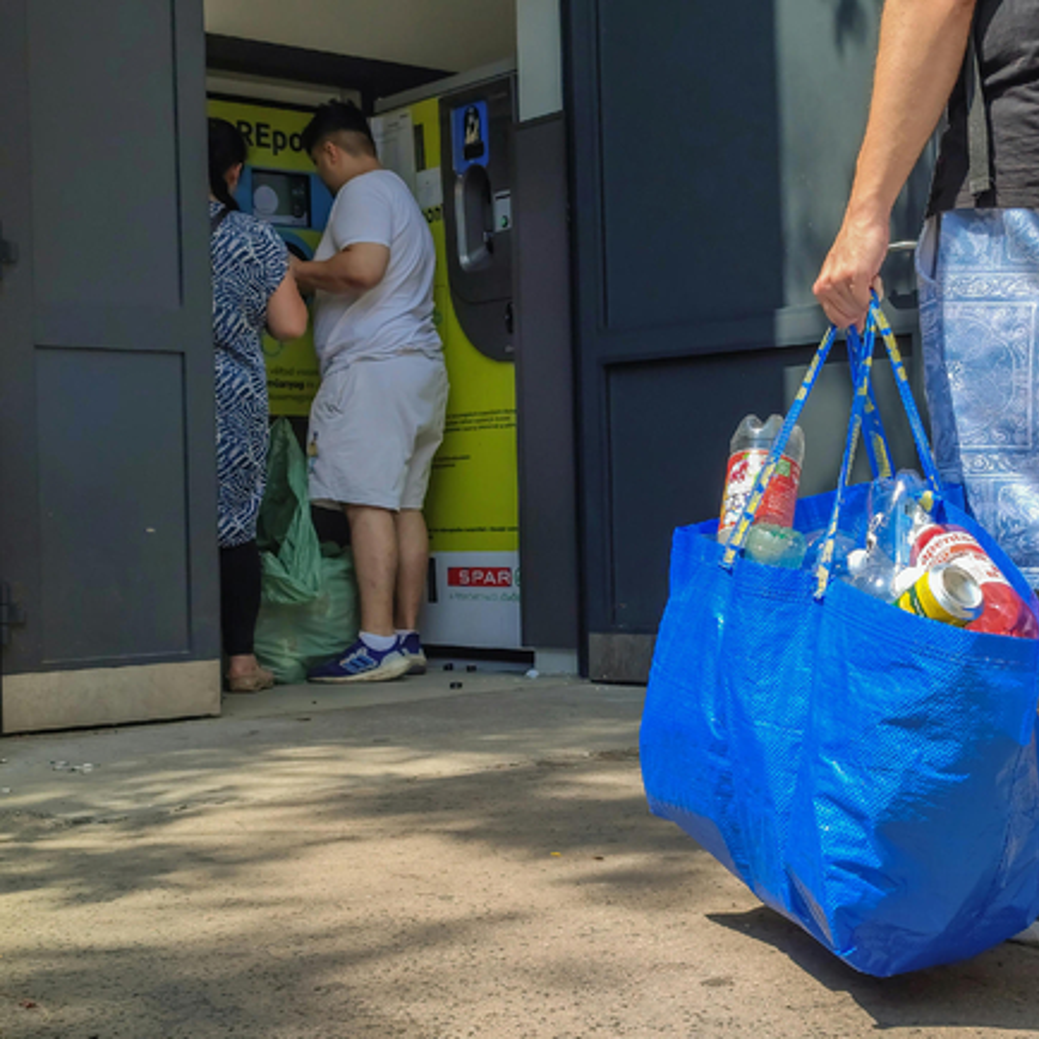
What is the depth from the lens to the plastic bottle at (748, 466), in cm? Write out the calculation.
Edges: (798, 425), (720, 541)
Actual span across the line of sight ≈ 18.6 cm
Apparent span = √((798 - 720)² + (541 - 425)²) = 140 px
Focal length ≈ 1500 px
Distance from the camera = focal length · actual span / apparent span = 1500 · 18.6 / 140 = 199.3 cm
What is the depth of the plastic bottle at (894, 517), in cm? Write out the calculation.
Edges: (905, 469), (897, 566)
Actual span across the line of sight ≈ 12.3 cm
Apparent span = √((905 - 897)² + (566 - 469)²) = 97 px
Distance from the camera = focal length · actual span / apparent span = 1500 · 12.3 / 97 = 190.2 cm
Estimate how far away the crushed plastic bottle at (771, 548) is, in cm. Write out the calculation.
Edges: (745, 539), (805, 552)
Actual span across the line of sight ≈ 7.9 cm
Apparent span = √((805 - 745)² + (552 - 539)²) = 61 px
Distance from the camera = focal length · actual span / apparent span = 1500 · 7.9 / 61 = 194.3 cm
